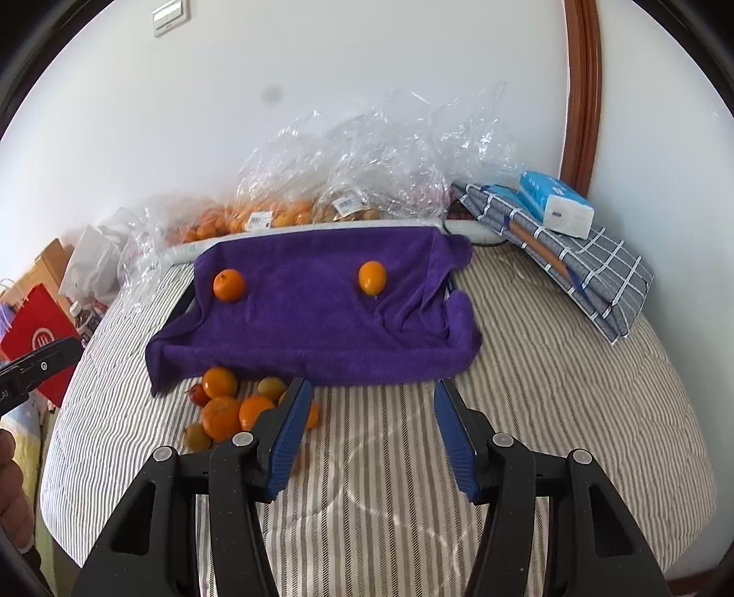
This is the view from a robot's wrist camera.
Give me the range from the camera to the point at (x=510, y=450). I need it in m. Round it.
0.07 meters
The point at (x=387, y=252) from the point at (x=166, y=505), distance (m)? Round it.
0.35 meters
From where this photo was taken, how far away is the point at (x=387, y=252) (m)? Round it.
0.36 meters
Which is closer to where the photo was taken from, the point at (x=423, y=292) or the point at (x=570, y=416)?
the point at (x=570, y=416)
How far is the point at (x=191, y=284) away from the point at (x=570, y=416) (m)? Round it.
0.46 meters
